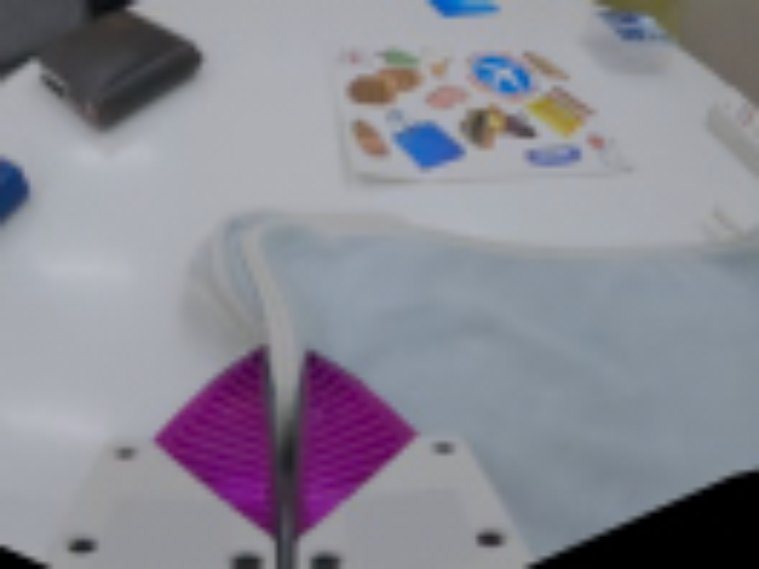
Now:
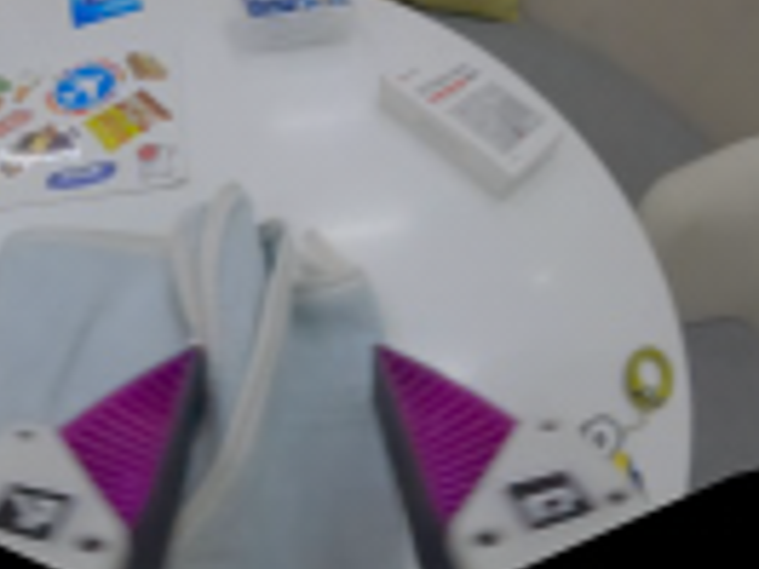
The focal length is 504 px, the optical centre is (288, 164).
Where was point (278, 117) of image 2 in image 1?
[661, 126]
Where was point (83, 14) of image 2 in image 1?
[444, 5]
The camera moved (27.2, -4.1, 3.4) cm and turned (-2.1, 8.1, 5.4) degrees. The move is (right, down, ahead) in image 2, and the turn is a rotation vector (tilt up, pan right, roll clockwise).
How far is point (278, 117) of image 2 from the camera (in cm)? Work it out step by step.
In image 1: (661, 126)
Lens distortion: too large to triangulate
Estimated depth ≈ 34.8 cm
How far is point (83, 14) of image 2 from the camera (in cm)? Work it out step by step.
In image 1: (444, 5)
Lens distortion: too large to triangulate
Estimated depth ≈ 44.6 cm
